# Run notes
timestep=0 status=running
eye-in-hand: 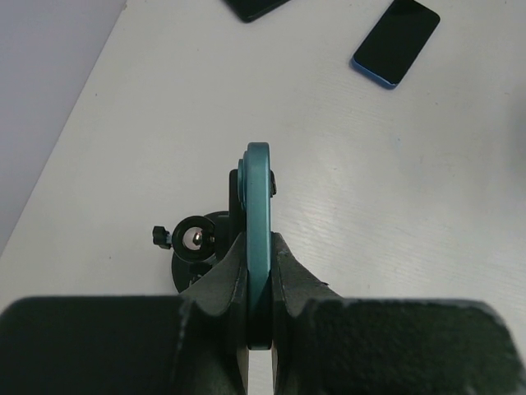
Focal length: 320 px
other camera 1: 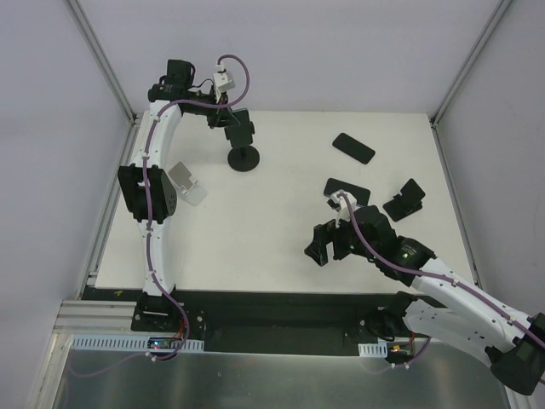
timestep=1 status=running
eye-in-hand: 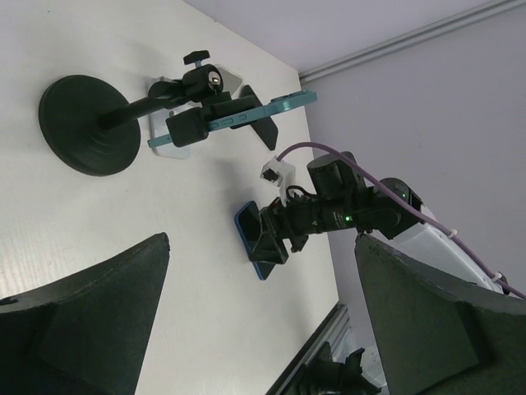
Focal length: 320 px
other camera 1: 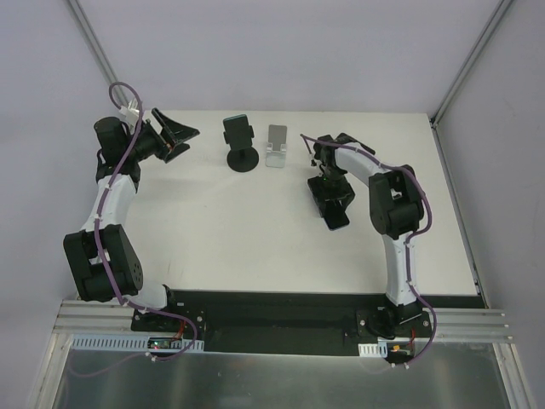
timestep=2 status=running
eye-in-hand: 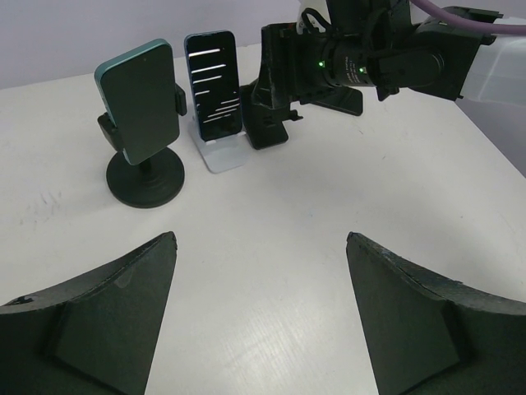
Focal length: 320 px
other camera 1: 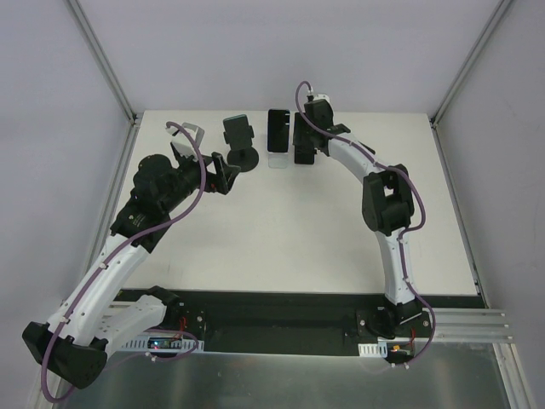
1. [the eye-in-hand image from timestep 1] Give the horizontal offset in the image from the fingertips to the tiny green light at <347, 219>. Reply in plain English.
That's 5.0 in to the right.
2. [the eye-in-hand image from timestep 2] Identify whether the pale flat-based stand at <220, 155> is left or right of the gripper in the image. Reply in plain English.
Easy: left.
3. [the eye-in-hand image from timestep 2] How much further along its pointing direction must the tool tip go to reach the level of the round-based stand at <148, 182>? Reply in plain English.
Approximately 9.4 in.
